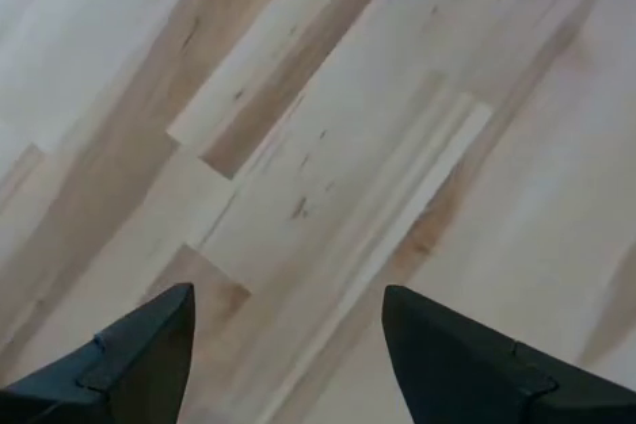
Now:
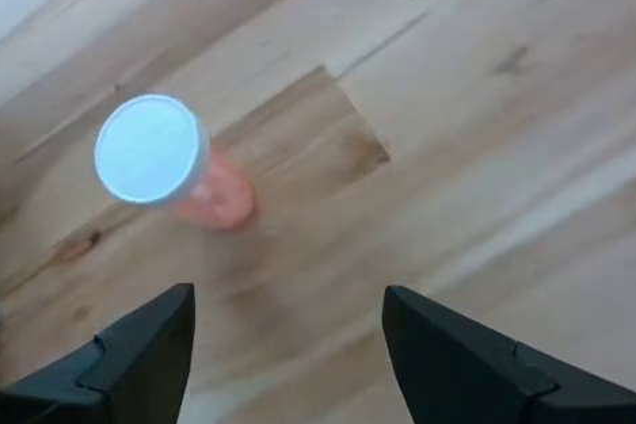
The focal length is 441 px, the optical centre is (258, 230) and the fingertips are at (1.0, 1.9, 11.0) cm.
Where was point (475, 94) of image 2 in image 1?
[286, 235]
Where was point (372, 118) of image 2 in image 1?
[229, 271]
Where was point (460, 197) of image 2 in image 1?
[299, 304]
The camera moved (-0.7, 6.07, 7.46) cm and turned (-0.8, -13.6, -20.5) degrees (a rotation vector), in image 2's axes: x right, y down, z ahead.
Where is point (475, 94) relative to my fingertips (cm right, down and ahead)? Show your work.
Match in image 1: (286, 235)
Lens distortion: small
With the camera's turn undone = (286, 235) rotated by (0.8, 13.6, 20.5) degrees = (390, 258)
Shift in y = 258 − 94 = 164 px
Pixels from centre = 258 − 230 = 28 px
Depth = (focal length × move down − pixels from centre × move ahead) ÷ shift = (441 × 6.07 − 28 × 7.46) ÷ 164 = (2676.87 − 208.88) ÷ 164 = 2467.99 ÷ 164 = 15.0 cm
Right of the camera = (x − centre x) × depth ÷ focal length = (475 − 258) × 15.0 ÷ 441 = 7.4 cm
Down from the camera = (y − centre y) × depth ÷ focal length = (94 − 230) × 15.0 ÷ 441 = -4.6 cm
Offset = (right, down, depth) − fingertips = (7.4, -4.6, 15.0) − (1.0, 1.9, 11.0) = (6.4, -6.5, 4.0) cm
Would the fingertips close on that exact spot? no
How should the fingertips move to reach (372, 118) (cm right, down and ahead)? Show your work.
Match in image 1: (229, 271)
Lens distortion: small
With the camera's turn undone = (229, 271) rotated by (0.8, 13.6, 20.5) degrees = (321, 271)
Shift in y = 271 − 118 = 153 px
Pixels from centre = 271 − 230 = 41 px
Depth = (focal length × move down − pixels from centre × move ahead) ÷ shift = (441 × 6.07 − 41 × 7.46) ÷ 153 = (2676.87 − 305.86) ÷ 153 = 2371.01 ÷ 153 = 15.5 cm
Right of the camera = (x − centre x) × depth ÷ focal length = (372 − 258) × 15.5 ÷ 441 = 4.0 cm
Down from the camera = (y − centre y) × depth ÷ focal length = (118 − 230) × 15.5 ÷ 441 = -3.9 cm
Offset = (right, down, depth) − fingertips = (4.0, -3.9, 15.5) − (1.0, 1.9, 11.0) = (3.0, -5.8, 4.5) cm
Would the fingertips close on that exact spot? no
